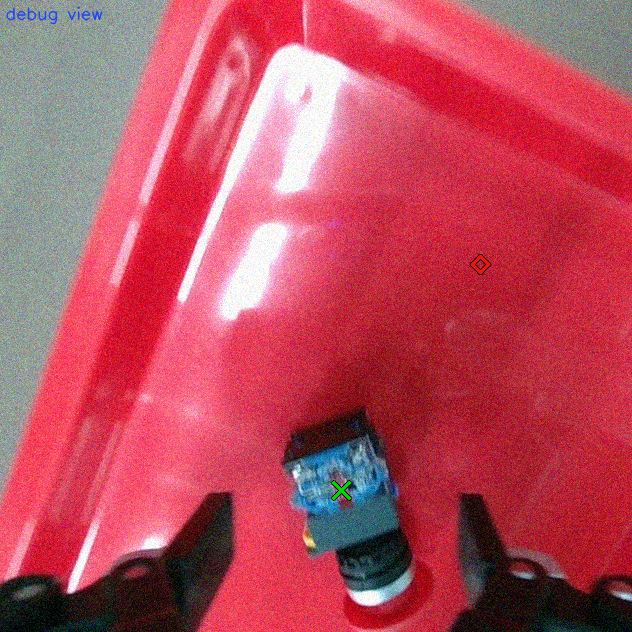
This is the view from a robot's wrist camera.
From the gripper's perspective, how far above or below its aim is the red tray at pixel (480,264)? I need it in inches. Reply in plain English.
Nudge it 3.2 inches up.
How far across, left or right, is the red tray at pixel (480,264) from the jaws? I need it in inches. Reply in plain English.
Probably 1.9 inches right.
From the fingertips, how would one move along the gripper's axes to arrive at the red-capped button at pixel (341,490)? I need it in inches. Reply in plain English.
0.1 inches left, 0.1 inches up and 0.6 inches forward in the hand's frame.
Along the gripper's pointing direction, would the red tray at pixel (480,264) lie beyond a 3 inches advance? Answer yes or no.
no
